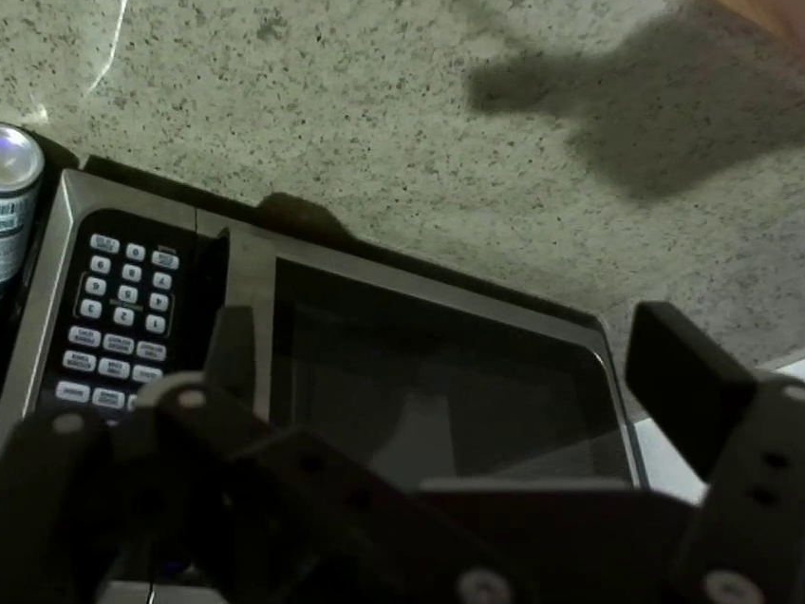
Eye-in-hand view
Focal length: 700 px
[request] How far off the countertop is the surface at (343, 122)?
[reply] about 0.0 cm
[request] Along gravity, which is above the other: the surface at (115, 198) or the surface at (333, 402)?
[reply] the surface at (333, 402)
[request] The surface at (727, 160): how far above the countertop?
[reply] about 0.0 cm
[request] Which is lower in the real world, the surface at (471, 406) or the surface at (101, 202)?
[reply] the surface at (101, 202)
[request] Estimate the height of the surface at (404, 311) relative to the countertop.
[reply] about 6.6 cm
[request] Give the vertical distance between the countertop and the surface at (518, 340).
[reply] about 6.5 cm
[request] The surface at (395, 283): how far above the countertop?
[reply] about 4.4 cm
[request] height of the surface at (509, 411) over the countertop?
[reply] about 12.7 cm
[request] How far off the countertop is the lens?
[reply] about 31.4 cm
